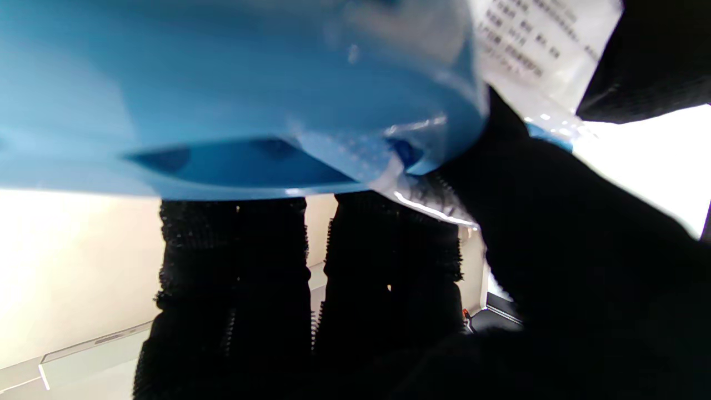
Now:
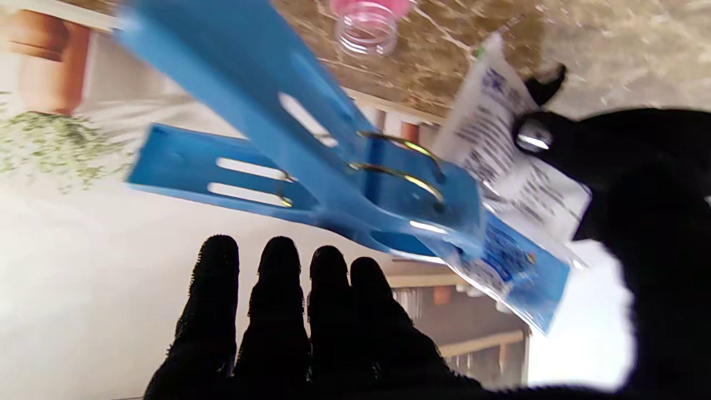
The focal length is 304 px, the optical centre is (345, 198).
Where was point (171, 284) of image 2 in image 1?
[119, 218]
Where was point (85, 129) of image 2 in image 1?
out of view
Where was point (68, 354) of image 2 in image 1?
[30, 309]
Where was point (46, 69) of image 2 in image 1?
out of view
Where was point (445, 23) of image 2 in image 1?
out of view
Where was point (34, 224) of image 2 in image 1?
out of view
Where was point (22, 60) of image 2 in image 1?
out of view
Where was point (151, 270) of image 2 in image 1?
[88, 208]
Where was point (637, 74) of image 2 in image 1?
out of view
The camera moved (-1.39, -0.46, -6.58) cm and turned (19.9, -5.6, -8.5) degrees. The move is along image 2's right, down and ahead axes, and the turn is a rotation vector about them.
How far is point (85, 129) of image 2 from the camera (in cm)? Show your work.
Match in image 1: out of view, so can't triangulate
Depth ≈ 51.2 cm
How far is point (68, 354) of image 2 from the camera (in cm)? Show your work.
Match in image 1: (30, 309)
Lens distortion: too large to triangulate
Depth ≈ 49.9 cm
